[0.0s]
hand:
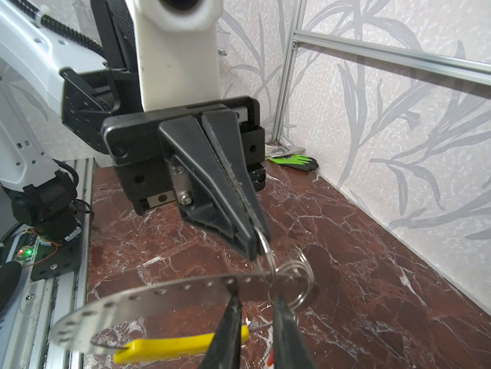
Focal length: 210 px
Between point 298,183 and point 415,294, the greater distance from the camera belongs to point 298,183.
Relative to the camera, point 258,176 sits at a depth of 0.167 m.
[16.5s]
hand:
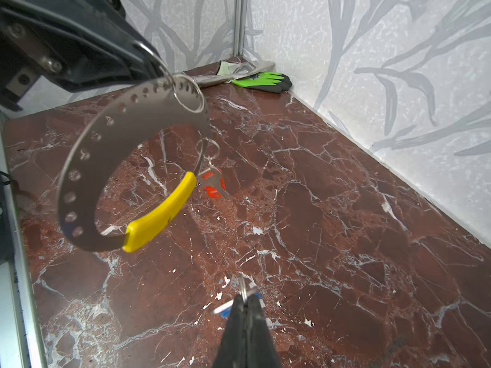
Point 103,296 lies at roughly 0.308 m from the camera.
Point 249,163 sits 0.484 m from the camera.
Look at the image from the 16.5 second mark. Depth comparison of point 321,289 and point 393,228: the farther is point 393,228.
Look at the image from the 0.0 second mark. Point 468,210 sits 0.445 m from the camera.
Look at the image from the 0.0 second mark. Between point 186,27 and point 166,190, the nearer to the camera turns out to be point 186,27.
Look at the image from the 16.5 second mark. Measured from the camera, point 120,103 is 0.092 m away.
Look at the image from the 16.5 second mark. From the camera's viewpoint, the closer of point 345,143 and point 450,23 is point 450,23.
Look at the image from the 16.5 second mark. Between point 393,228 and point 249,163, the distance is 0.326 m.
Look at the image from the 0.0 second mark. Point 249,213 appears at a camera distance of 0.090 m.
